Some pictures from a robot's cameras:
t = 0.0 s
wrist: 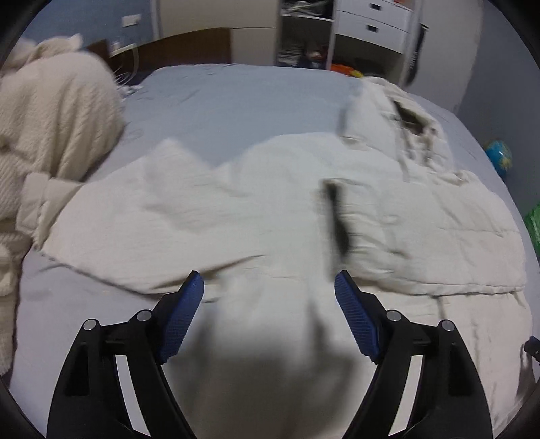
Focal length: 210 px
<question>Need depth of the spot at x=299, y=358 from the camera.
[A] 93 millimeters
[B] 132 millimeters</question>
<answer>[B]</answer>
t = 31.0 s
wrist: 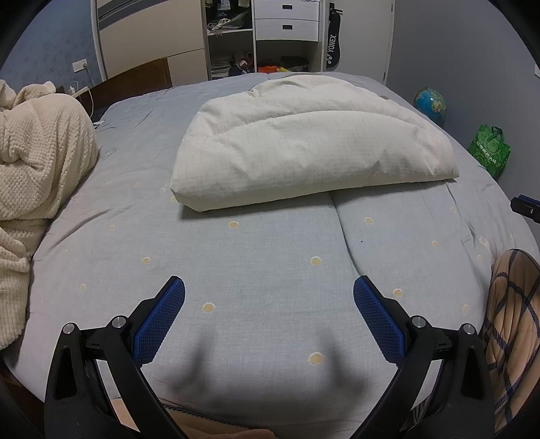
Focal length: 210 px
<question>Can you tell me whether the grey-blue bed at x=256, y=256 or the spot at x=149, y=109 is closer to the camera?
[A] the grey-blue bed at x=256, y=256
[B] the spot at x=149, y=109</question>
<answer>[A]</answer>
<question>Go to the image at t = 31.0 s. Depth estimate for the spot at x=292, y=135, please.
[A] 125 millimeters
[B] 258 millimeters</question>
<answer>[B]</answer>
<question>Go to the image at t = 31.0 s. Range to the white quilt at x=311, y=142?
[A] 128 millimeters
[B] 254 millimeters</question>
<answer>[B]</answer>
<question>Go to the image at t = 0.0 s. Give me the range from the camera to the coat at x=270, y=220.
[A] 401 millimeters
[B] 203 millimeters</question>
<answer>[B]</answer>
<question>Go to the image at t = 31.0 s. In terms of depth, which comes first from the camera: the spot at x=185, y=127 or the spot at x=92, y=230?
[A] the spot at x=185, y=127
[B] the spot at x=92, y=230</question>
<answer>[B]</answer>
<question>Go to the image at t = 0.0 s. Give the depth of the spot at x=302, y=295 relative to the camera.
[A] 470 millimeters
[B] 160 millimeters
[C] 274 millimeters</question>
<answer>[B]</answer>
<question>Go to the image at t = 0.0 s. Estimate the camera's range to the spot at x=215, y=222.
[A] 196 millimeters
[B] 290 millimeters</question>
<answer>[A]</answer>
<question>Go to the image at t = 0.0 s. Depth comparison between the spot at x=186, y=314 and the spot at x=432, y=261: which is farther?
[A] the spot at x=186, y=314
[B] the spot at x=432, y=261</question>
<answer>[B]</answer>
